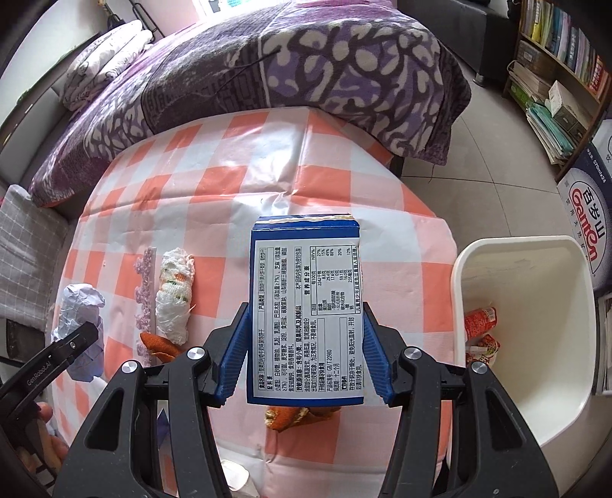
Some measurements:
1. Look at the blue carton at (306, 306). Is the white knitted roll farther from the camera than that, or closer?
farther
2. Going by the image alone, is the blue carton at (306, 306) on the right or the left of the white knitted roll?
right
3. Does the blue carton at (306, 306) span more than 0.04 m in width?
yes
